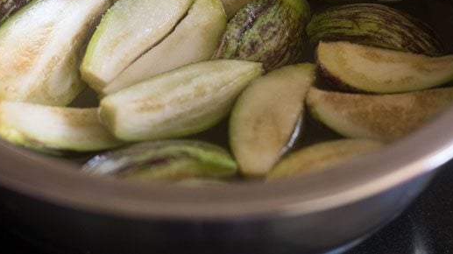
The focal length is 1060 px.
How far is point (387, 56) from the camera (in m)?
0.52
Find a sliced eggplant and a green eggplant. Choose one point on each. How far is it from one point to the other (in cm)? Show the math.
Sliced eggplant: pixel (379, 112), depth ≈ 48.2 cm
Green eggplant: pixel (165, 161), depth ≈ 44.1 cm
Difference across the image ≈ 9.9 cm
Depth difference = 48.2 - 44.1 = 4.1 cm
Distance = sqrt(difference across the image^2 + depth difference^2) = sqrt(9.9^2 + 4.1^2) = 10.7 cm
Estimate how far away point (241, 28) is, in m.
0.53
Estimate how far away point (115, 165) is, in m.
0.45
